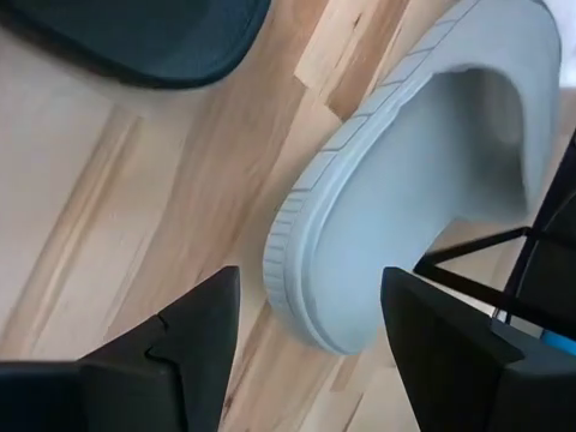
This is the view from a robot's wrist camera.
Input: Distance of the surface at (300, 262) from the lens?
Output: Depth: 6in.
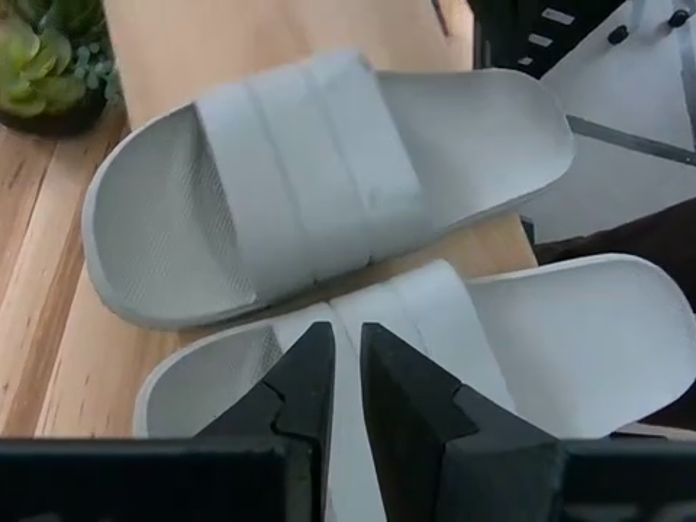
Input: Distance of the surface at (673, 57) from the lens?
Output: Depth: 85in.
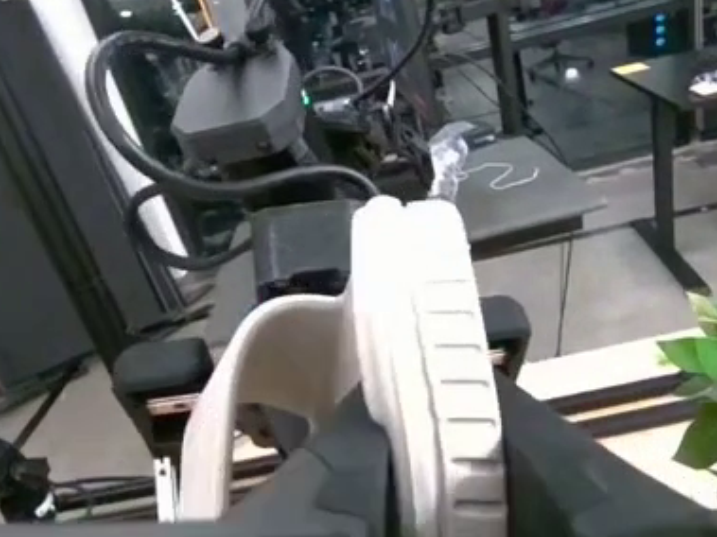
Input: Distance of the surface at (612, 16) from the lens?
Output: Depth: 148in.
